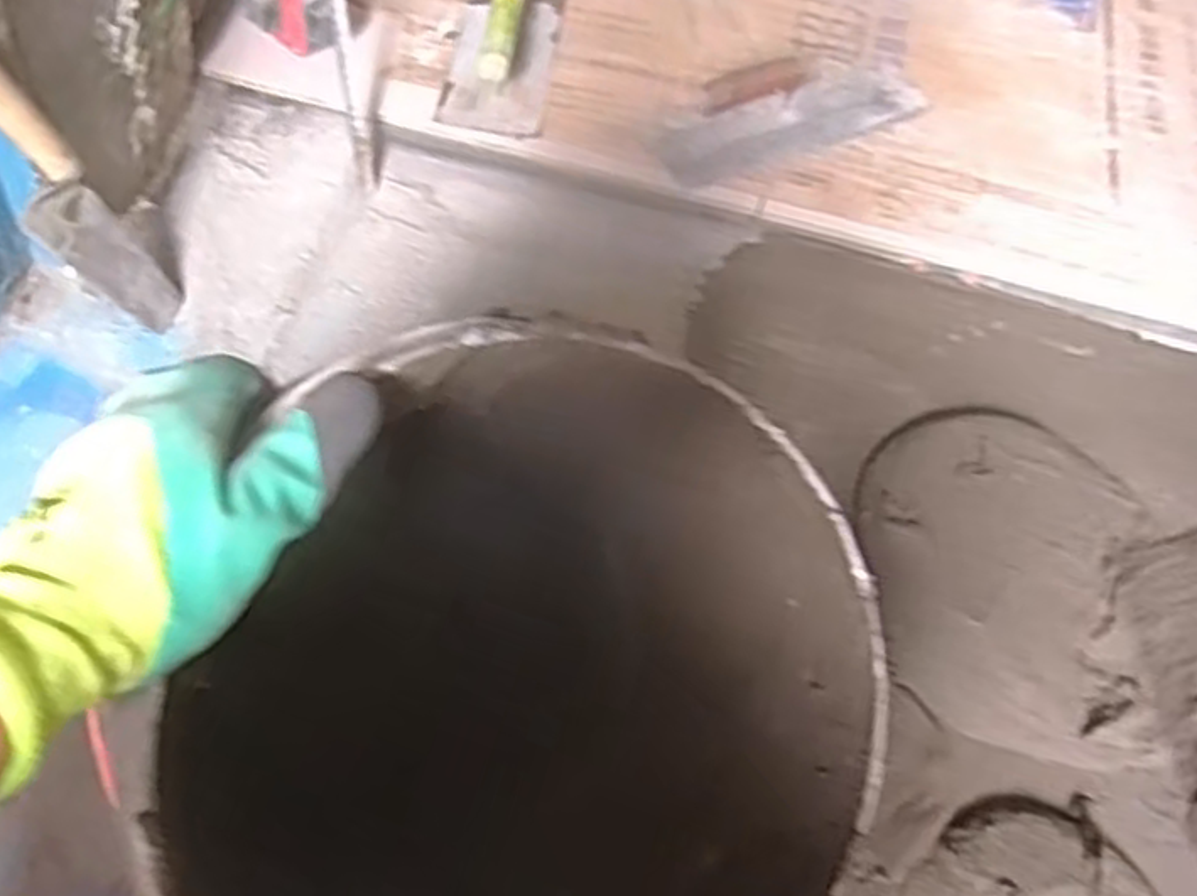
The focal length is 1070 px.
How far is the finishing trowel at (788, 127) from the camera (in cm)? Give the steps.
Opposite edges: (653, 153), (898, 72)
Real span ~ 25.5 cm
Span in pixels = sqrt((898 - 653)**2 + (153 - 72)**2) = 258 px
Depth = focal length * real span / span in pixels = 1070 * 25.5 / 258 = 105.8 cm
